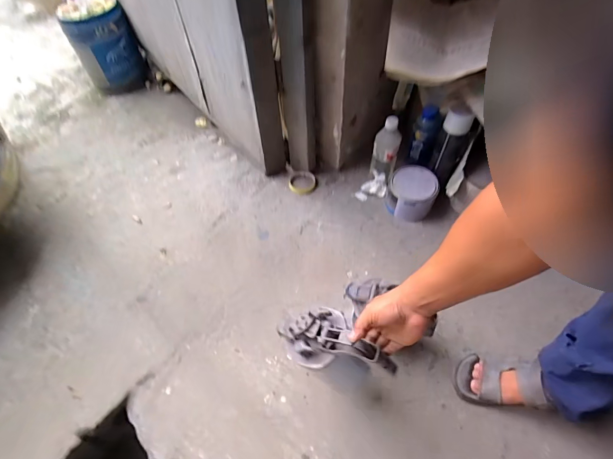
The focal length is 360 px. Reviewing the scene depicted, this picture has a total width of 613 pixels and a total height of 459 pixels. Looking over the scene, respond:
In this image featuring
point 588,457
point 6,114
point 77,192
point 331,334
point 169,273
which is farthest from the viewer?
point 6,114

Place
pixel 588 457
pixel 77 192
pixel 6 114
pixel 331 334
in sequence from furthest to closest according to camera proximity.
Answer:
pixel 6 114
pixel 77 192
pixel 588 457
pixel 331 334

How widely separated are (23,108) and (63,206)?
2.817 feet

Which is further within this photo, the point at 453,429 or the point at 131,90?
the point at 131,90

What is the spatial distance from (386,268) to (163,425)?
620 millimetres

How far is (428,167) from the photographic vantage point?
1.01 meters

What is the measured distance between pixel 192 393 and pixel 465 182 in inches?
32.75

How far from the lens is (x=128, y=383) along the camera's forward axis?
31.22 inches

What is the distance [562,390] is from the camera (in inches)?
24.86

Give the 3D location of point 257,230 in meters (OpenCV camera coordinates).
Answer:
(-0.141, 0.002, 1.038)

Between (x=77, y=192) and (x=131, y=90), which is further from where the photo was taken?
(x=131, y=90)

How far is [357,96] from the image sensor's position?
0.97 meters

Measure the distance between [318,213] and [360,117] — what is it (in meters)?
0.30

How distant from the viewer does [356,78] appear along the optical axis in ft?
3.02

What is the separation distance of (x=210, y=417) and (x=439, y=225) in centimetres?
74.4

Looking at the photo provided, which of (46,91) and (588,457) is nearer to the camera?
(588,457)

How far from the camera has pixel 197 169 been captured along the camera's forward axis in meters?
1.28

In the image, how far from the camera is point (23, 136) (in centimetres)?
161.2

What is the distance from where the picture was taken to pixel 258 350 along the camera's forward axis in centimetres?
83.5

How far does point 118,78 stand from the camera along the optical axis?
1726 millimetres

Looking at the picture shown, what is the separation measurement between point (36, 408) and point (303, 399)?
574 millimetres

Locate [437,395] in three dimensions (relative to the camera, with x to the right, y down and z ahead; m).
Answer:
(0.273, 0.346, 0.750)

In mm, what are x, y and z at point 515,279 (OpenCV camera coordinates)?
(228, 54, 392)
